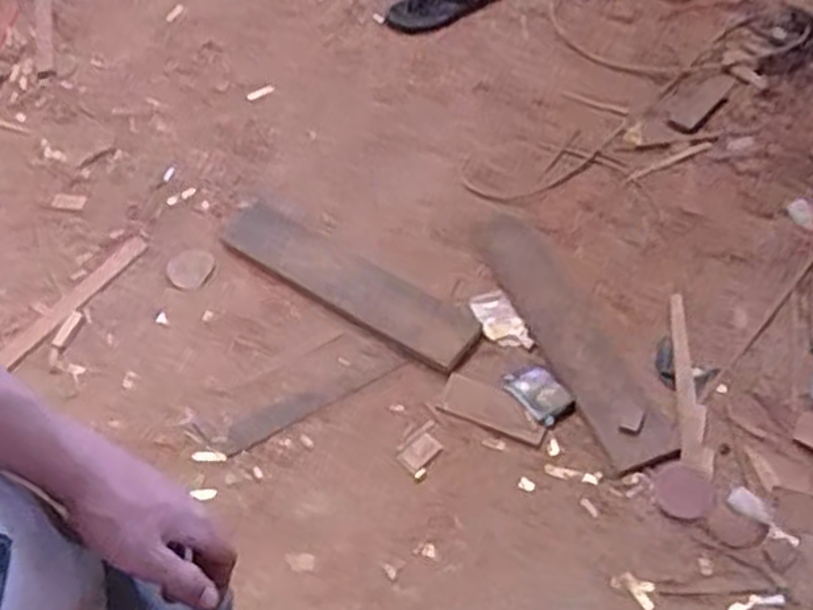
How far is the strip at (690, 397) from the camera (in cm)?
150.6
